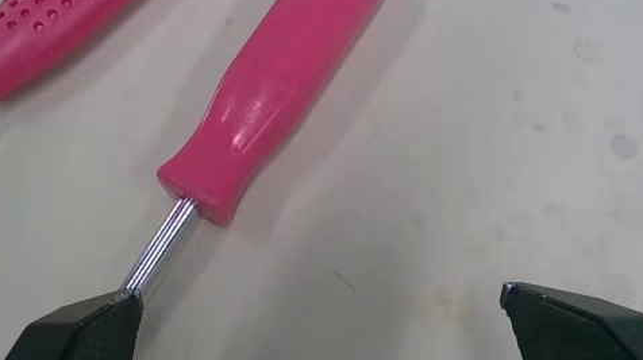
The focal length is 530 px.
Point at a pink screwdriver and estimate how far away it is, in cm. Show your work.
Position in the image: (283, 77)
Edges: (218, 84), (288, 133)
Apparent size = √((288 − 218)² + (133 − 84)²) = 85 px
Actual size ≈ 2.0 cm
Depth = focal length × actual size ÷ apparent size = 530 × 2.0 ÷ 85 = 12.5 cm
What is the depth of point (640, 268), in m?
0.13
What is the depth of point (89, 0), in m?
0.13
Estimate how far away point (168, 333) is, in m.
0.12
